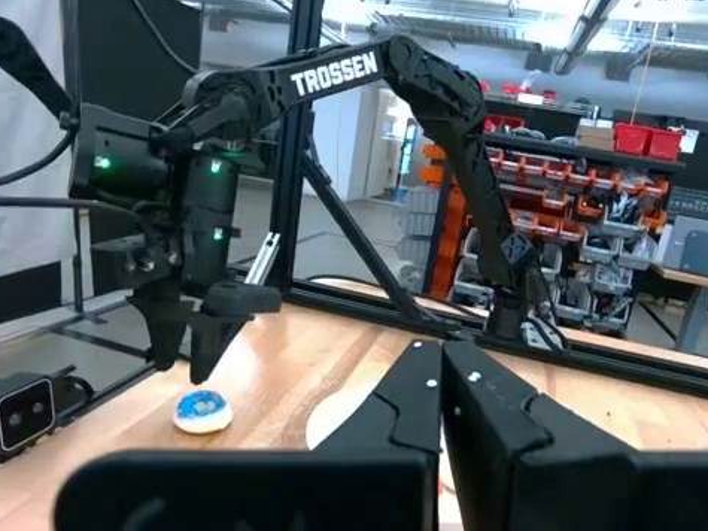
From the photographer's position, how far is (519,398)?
0.233 ft

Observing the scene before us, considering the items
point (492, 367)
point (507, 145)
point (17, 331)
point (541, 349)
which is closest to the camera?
point (492, 367)

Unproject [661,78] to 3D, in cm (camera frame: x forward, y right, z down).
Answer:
(395.9, 265.8, -162.2)

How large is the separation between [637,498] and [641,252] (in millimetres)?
2321

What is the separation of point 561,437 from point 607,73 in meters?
5.009

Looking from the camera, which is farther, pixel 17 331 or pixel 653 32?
pixel 653 32

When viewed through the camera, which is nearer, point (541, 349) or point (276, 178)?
point (541, 349)

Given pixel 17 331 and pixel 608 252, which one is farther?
pixel 17 331

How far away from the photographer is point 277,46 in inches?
180.89

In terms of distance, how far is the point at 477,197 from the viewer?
0.598 metres

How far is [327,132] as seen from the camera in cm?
491.1

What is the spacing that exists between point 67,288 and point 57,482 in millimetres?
2693

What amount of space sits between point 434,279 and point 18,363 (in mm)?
1951

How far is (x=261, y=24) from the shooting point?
15.114 feet

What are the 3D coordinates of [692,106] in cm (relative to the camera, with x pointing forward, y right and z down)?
(388.3, 289.0, -135.8)

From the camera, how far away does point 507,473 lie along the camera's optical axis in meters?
0.060

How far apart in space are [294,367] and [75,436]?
22.6 centimetres

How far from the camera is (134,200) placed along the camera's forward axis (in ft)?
1.358

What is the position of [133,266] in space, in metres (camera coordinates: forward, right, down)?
(0.382, -0.168, 0.001)

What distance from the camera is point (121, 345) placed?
7.944 ft

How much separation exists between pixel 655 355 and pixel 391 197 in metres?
4.385

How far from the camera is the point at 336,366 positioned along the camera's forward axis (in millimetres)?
584

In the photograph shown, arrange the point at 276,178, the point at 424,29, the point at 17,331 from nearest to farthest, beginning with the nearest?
the point at 276,178 → the point at 17,331 → the point at 424,29
